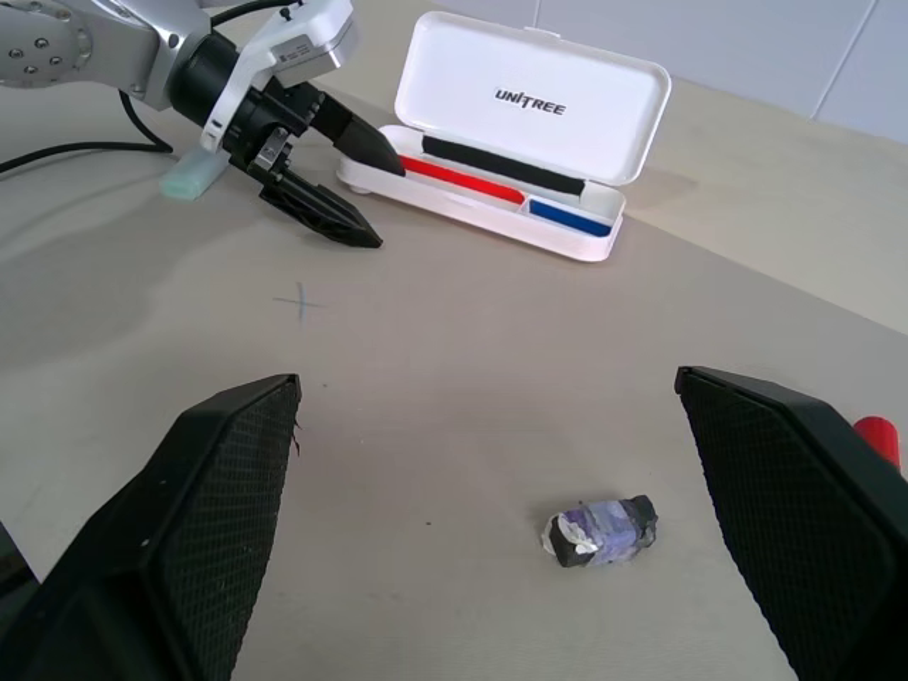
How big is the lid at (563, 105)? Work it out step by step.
True size ~ 18.9 cm
Edges: (407, 60), (654, 131)
Size in pixels = sqrt((654 - 407)**2 + (131 - 60)**2) = 257 px
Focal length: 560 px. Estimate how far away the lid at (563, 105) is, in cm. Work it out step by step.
Depth = focal length * true size / size in pixels = 560 * 18.9 / 257 = 41.2 cm
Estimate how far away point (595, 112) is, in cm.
39.2
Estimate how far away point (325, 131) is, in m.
0.369
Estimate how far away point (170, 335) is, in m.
0.275
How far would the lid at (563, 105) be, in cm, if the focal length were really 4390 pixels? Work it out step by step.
Depth = focal length * true size / size in pixels = 4390 * 18.9 / 257 = 322.8 cm
